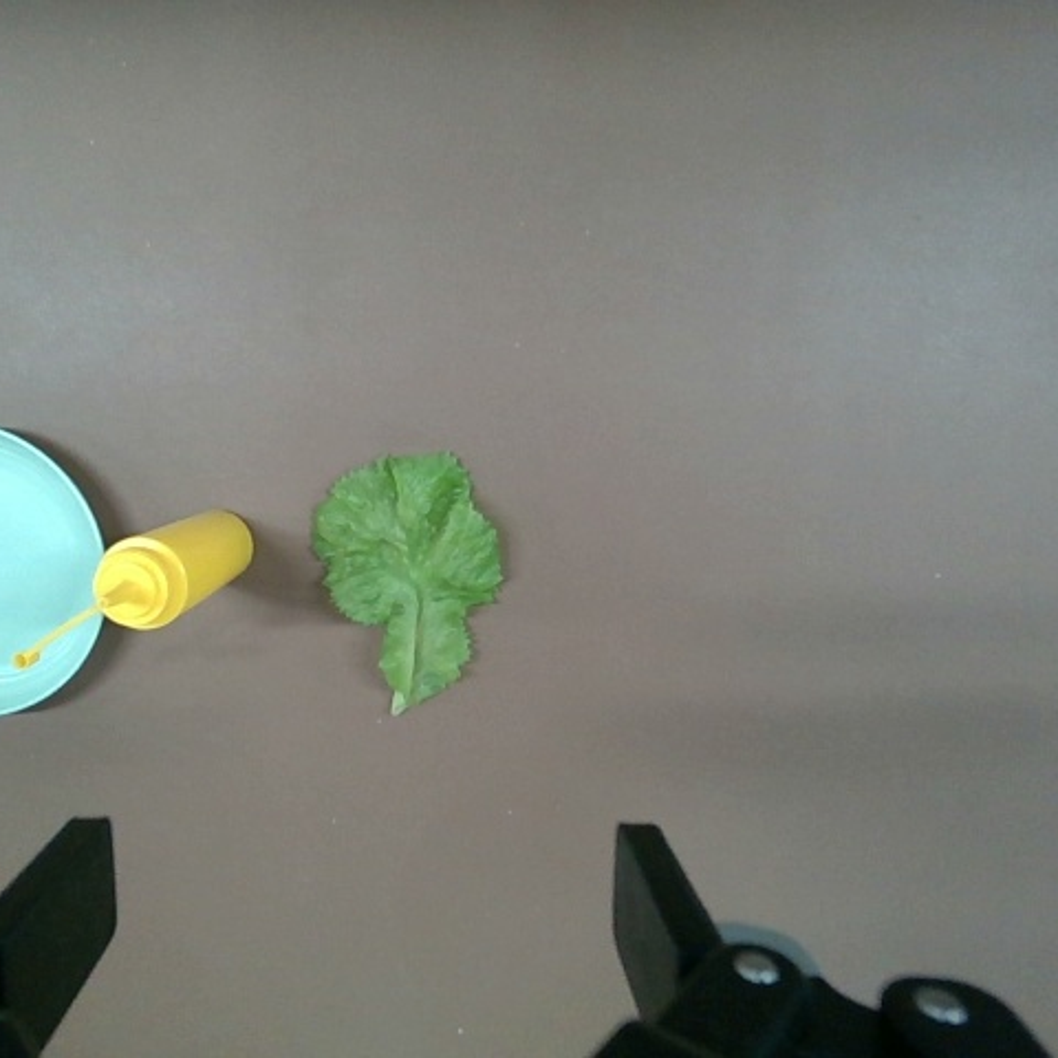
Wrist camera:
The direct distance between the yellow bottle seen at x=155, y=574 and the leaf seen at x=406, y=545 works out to seventeen centimetres.
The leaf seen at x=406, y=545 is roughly eleven centimetres across.
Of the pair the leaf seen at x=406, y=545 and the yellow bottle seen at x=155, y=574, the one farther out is the leaf.
